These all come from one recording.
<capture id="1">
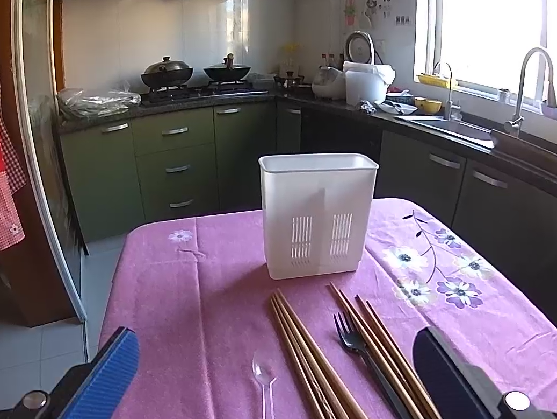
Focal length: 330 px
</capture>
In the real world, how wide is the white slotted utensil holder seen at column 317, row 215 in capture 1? ~0.138 metres
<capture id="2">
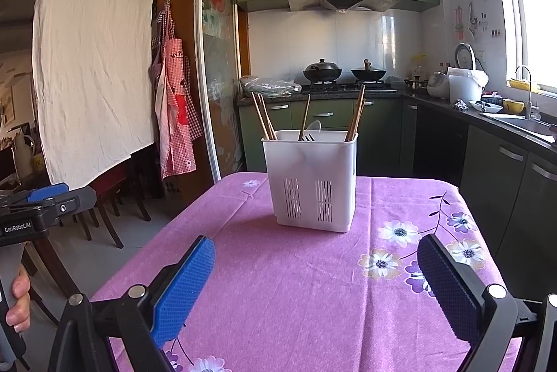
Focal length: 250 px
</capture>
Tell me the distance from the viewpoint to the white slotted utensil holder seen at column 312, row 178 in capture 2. ~0.376 metres
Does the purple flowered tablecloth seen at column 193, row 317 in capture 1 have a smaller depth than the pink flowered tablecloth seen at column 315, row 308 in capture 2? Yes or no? no
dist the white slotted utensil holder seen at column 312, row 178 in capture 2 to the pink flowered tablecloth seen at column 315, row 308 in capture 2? ~0.187 metres
